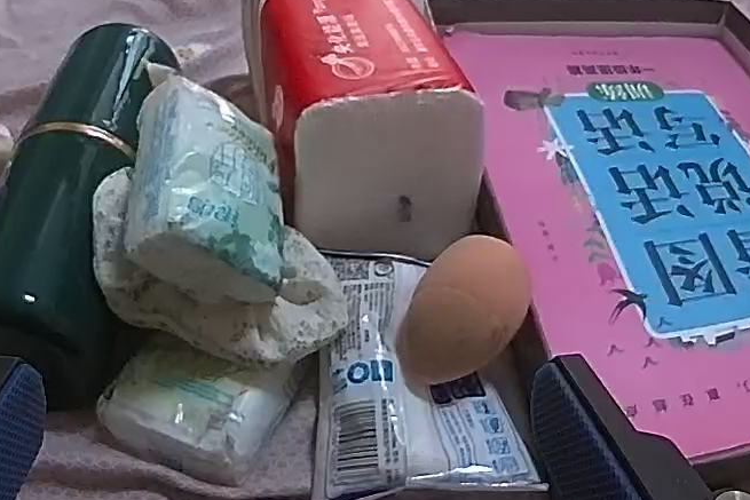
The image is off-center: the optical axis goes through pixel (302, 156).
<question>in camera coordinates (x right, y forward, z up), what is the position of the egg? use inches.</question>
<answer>(2.3, 9.0, -1.8)</answer>
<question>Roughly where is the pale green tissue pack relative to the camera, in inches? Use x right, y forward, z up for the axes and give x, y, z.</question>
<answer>(-1.1, 8.5, -0.5)</answer>
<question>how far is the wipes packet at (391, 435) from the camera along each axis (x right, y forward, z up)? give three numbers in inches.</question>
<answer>(1.3, 8.6, -3.4)</answer>
